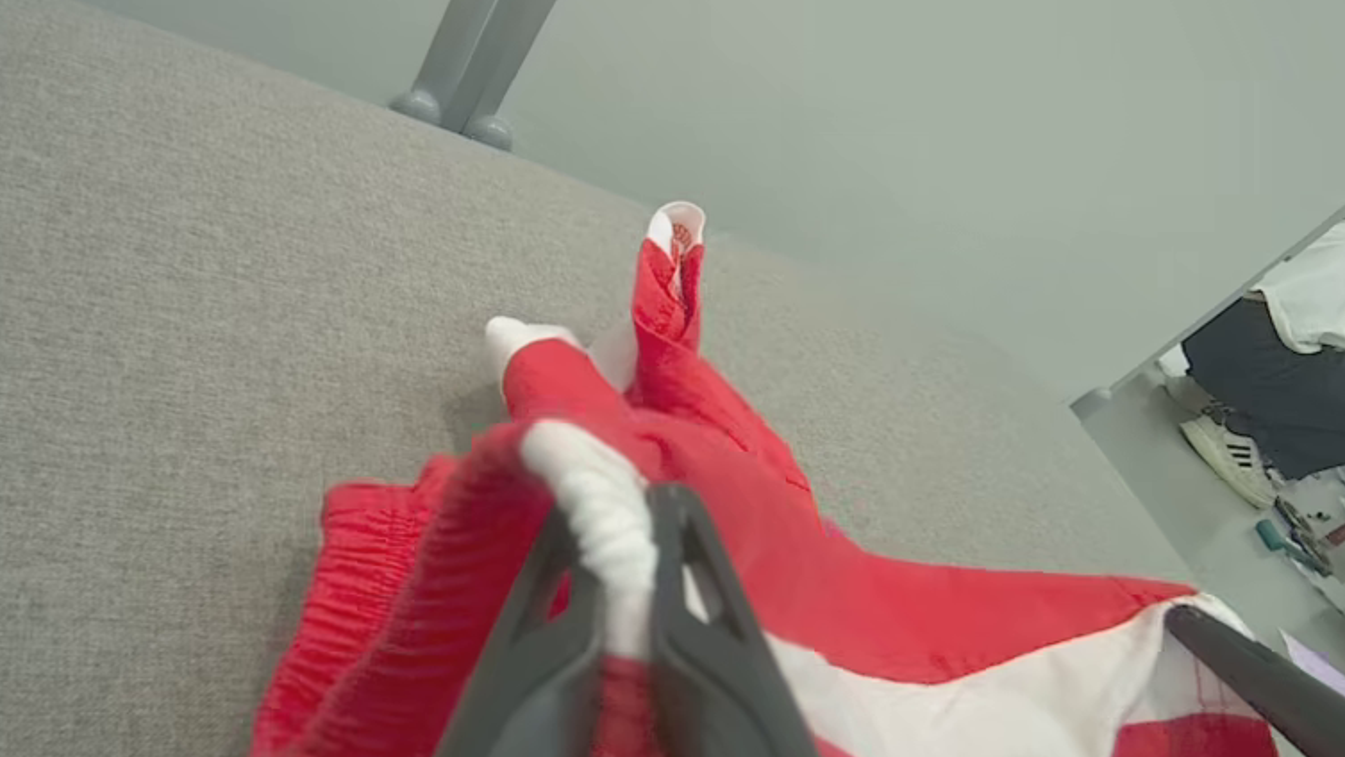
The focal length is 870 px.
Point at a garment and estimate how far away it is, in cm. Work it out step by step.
Location: (1336, 407)
Opposite edges: (1288, 479), (1342, 351)
Apparent size = sqrt((1342 - 1288)**2 + (479 - 351)**2) = 139 px
Real size ~ 34.9 cm
Distance from the camera = focal length * real size / apparent size = 870 * 34.9 / 139 = 218.4 cm
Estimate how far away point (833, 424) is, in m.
0.409
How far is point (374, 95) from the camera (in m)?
0.682
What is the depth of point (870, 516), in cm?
37.3
